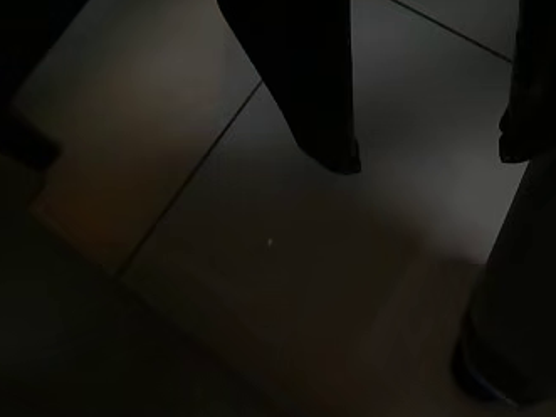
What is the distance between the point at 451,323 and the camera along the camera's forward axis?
0.570 m

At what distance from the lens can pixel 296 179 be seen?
64.8 cm

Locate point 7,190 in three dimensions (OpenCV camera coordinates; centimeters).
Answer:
(-25.9, -1.6, 68.5)

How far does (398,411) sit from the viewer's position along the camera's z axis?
22.06 inches

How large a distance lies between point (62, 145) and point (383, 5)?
36.7 cm

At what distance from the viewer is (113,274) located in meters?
0.667

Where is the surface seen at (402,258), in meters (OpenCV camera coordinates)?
(0.114, 0.045, 0.598)

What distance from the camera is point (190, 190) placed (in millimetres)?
675

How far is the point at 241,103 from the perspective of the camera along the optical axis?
2.263 feet

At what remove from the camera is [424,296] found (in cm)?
58.3

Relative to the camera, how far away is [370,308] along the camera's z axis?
1.942 ft

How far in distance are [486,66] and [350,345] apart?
29.7cm

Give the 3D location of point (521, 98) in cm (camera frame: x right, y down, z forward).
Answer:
(3.5, -1.6, 9.2)

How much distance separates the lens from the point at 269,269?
0.627 metres

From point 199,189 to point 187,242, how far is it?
5.5 cm
